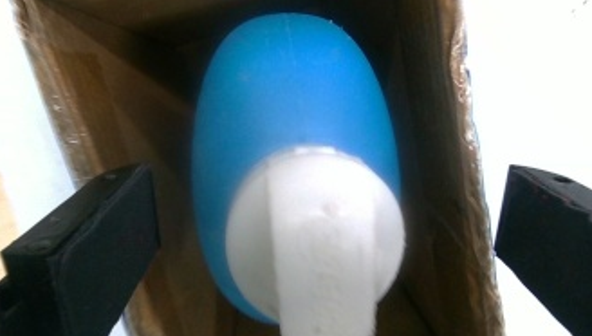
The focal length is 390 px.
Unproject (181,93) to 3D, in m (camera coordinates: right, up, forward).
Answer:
(-0.062, 0.040, 0.208)

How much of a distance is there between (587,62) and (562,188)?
0.247 meters

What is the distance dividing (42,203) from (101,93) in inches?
7.83

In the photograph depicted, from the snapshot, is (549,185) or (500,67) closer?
(549,185)

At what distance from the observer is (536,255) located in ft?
0.274

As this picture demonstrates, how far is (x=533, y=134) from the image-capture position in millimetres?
272

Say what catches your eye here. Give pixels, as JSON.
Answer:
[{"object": "blue bottle", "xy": [293, 127]}, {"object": "white pump cap", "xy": [320, 253]}]

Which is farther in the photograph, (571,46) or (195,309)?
(571,46)

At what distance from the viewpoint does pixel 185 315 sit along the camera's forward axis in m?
0.133

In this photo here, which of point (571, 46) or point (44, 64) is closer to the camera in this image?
point (44, 64)

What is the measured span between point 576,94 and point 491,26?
7.8 cm

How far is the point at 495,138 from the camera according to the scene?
270 millimetres

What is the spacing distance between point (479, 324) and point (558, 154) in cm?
22.2

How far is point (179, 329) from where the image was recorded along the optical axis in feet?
0.411

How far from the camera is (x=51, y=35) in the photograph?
0.090m

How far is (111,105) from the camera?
116mm

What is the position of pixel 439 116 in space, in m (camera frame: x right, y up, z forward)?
(0.038, 0.014, 0.105)

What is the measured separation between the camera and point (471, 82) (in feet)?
0.860
